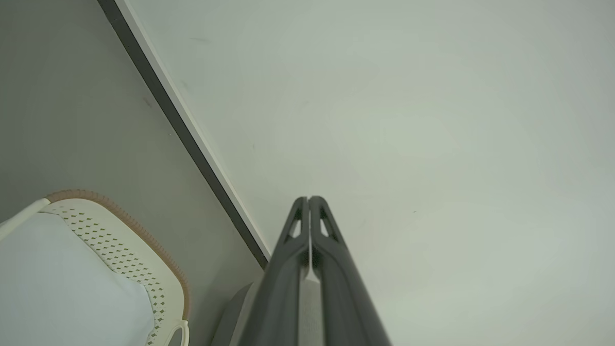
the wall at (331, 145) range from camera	69 centimeters
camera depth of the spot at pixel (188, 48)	60 centimeters
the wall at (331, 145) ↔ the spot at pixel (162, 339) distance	56 centimeters
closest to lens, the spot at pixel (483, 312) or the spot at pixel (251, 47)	the spot at pixel (251, 47)
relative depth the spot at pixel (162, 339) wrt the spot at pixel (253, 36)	-17 centimeters
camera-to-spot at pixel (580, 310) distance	93 centimeters
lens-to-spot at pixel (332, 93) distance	62 centimeters
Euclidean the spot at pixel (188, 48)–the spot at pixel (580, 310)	165 centimeters
